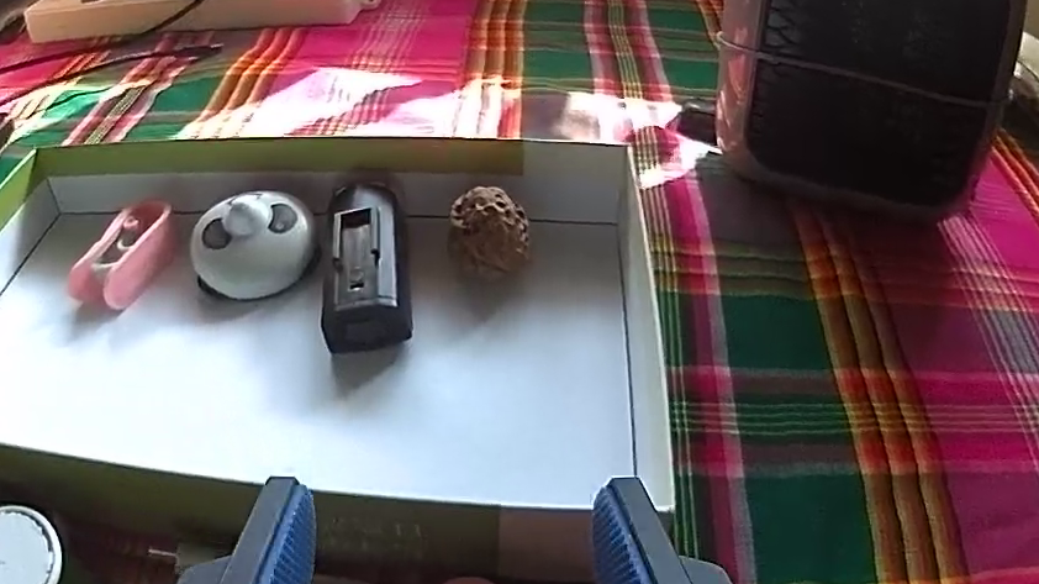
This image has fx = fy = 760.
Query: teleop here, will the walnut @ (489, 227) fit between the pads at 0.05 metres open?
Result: yes
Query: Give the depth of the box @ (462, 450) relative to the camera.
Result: 0.208 metres
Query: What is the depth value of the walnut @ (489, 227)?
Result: 0.240 metres
